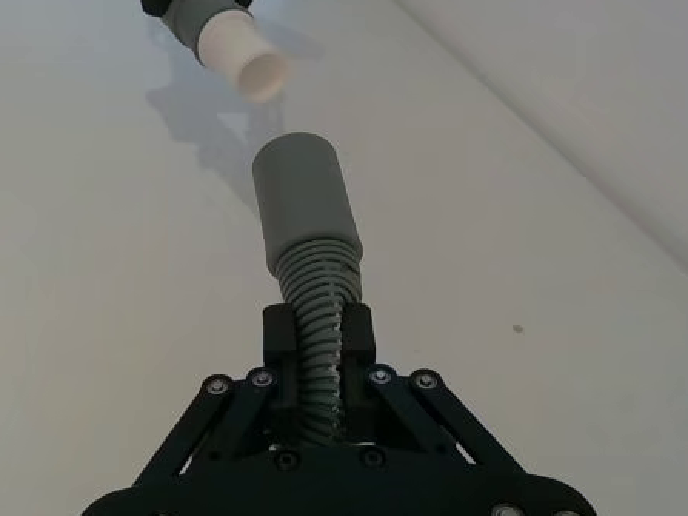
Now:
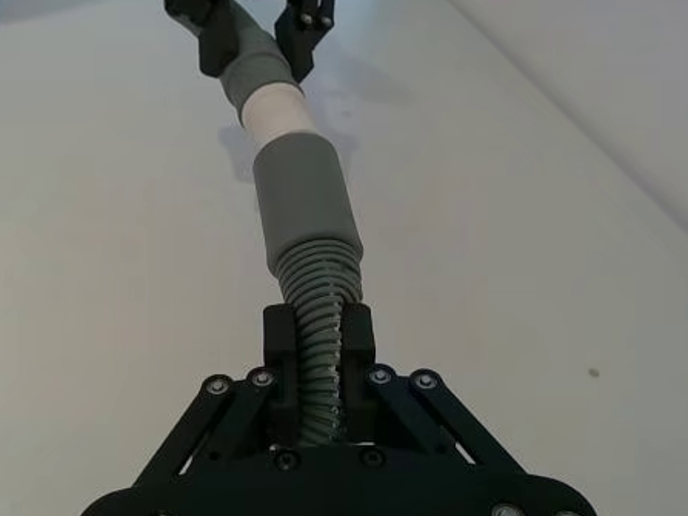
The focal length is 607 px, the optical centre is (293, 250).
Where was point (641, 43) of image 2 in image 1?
[552, 7]
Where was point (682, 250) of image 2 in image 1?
[602, 206]
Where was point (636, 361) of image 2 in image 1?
[567, 315]
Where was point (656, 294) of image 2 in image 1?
[581, 250]
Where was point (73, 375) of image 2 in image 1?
out of view
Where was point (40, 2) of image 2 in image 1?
out of view
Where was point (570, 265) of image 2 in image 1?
[498, 226]
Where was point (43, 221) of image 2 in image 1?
out of view
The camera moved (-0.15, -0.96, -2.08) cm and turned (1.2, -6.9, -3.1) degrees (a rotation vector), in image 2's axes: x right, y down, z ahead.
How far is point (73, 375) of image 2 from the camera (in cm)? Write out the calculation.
Match in image 1: out of view, so can't triangulate
Depth: about 30.0 cm
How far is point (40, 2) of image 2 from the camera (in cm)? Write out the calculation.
Match in image 1: out of view, so can't triangulate
Depth: about 61.6 cm
